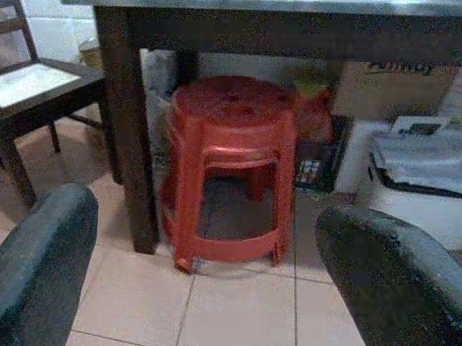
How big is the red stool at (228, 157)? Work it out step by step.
Physical size ≈ 46.8 cm
Opposite edges: (222, 261), (234, 77)
Size in the image = √((234 - 222)² + (261 - 77)²) = 184 px
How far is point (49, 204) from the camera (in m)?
0.083
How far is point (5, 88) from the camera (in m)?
1.008
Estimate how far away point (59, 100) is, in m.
0.954
